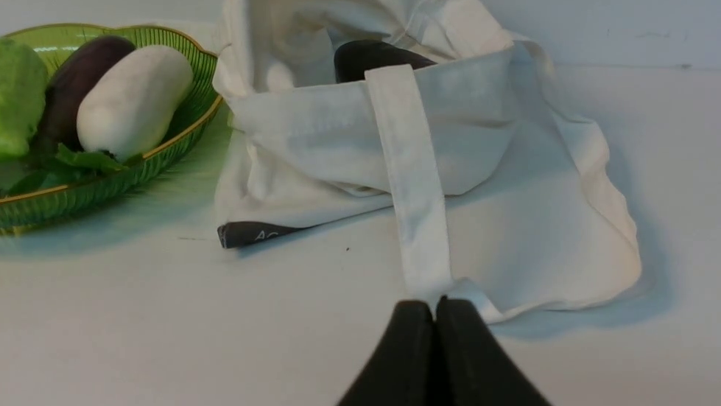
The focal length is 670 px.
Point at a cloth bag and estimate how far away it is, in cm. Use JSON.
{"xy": [354, 148], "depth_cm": 36.8}
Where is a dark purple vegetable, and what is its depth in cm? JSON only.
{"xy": [99, 54], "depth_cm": 44.0}
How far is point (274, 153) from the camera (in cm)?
37.0
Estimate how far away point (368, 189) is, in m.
0.388
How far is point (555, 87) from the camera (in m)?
0.491
